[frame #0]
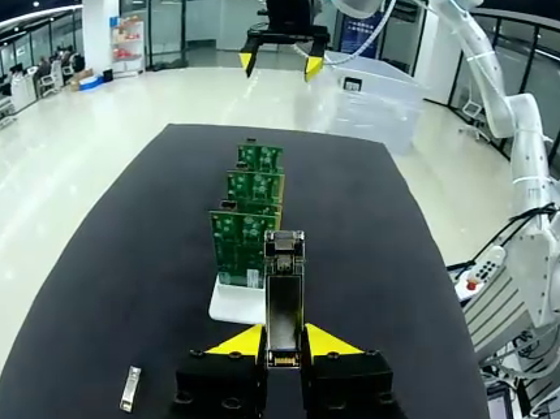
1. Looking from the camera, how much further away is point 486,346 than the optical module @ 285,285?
My estimate is 43.6cm.
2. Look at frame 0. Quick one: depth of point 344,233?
The camera is 47.4cm from point 344,233.
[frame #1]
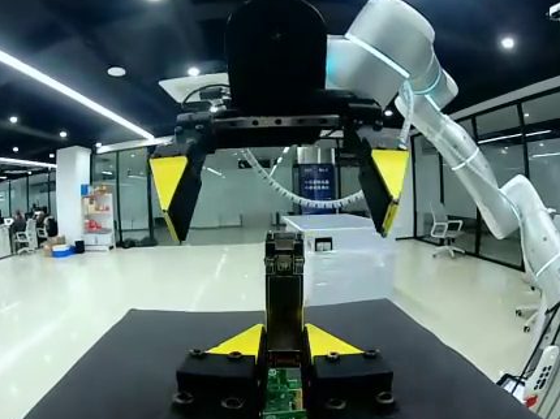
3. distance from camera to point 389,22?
The camera is 25.0cm from point 389,22.
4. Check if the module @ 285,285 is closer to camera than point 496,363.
yes
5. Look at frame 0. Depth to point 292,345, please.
Its depth is about 11.6cm.
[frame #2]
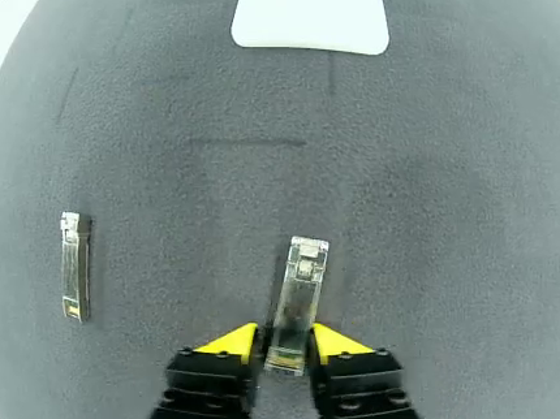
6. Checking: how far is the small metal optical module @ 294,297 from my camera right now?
Around 10.1cm.
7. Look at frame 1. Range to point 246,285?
Looks like 317.0cm.
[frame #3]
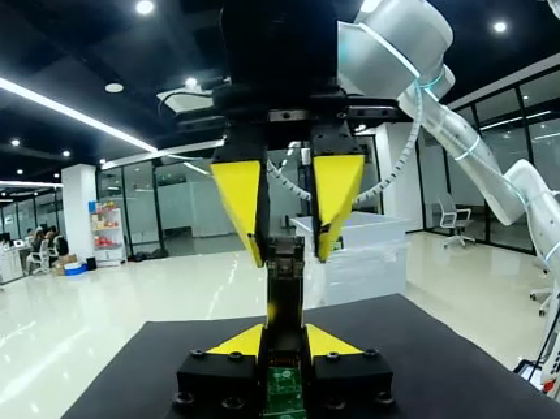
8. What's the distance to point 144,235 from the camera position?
About 546.7cm.
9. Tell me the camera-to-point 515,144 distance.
The depth is 292.5cm.
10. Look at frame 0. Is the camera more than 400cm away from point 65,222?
no
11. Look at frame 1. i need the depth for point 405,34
That's 25.1cm.
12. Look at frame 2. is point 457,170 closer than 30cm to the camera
yes
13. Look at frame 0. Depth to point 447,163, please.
It's 275.4cm away.
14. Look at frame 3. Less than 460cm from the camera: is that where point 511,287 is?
yes
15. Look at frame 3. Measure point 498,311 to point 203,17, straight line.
They're about 373.0cm apart.
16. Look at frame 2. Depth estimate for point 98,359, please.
Point 98,359 sits about 10.7cm away.
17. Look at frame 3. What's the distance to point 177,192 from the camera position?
It's roughly 564.9cm from the lens.
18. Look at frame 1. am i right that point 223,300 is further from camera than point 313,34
yes
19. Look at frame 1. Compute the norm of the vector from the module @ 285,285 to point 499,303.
Around 311.3cm, point to point.
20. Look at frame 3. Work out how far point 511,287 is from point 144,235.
Around 641.8cm, point to point.
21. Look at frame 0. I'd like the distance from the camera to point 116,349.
Depth: 26.6cm.
